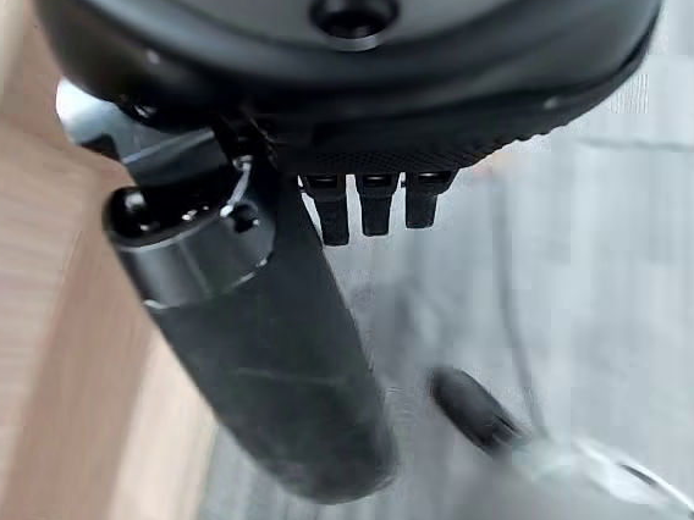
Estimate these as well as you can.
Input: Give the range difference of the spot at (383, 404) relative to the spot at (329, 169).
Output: 1.9 inches
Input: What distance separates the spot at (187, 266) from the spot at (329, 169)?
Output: 1.3 inches
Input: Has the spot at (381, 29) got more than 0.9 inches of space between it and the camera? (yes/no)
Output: yes
